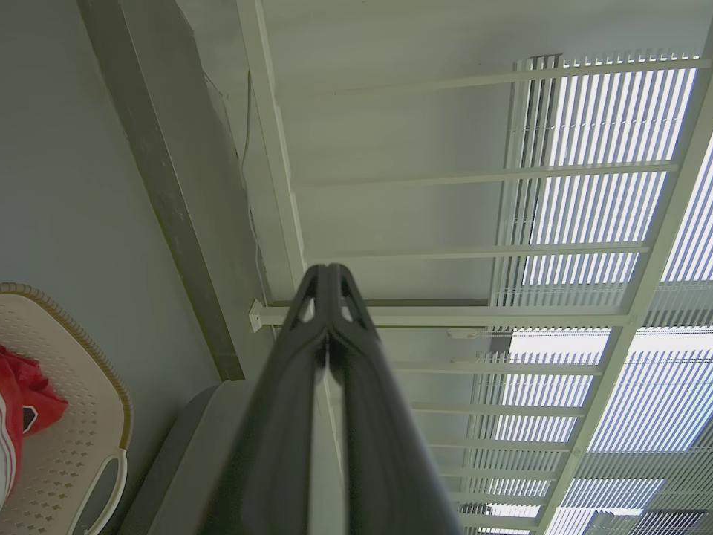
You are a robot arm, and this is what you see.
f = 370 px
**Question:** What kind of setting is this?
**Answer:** It looks like an indoor space beside a barred window with blinds.

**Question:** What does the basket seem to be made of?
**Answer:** It seems to be made of plastic.

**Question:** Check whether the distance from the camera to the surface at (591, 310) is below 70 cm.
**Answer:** Nope

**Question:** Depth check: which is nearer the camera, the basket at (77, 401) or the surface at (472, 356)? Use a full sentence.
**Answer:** When the basket at (77, 401) and the surface at (472, 356) are compared by distance to the camera, the closer is the basket at (77, 401).

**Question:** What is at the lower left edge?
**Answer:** a laundry basket with red fabric

